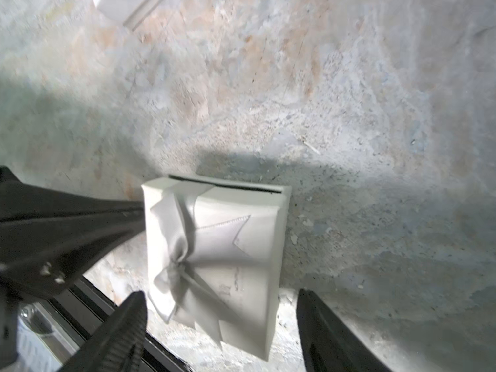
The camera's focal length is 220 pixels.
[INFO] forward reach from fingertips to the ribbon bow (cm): 2
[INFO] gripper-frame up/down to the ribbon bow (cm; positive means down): -1
